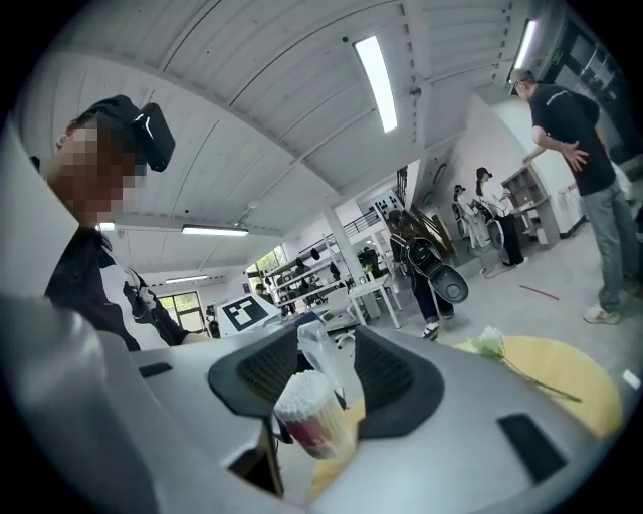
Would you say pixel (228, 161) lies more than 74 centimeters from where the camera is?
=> Yes.
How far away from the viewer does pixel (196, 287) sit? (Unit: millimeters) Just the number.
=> 4469
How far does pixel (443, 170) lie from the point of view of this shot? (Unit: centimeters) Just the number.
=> 345.2
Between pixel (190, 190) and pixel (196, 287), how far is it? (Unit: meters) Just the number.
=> 4.580
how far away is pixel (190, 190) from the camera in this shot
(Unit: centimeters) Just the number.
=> 160.6
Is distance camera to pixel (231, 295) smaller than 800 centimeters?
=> Yes.
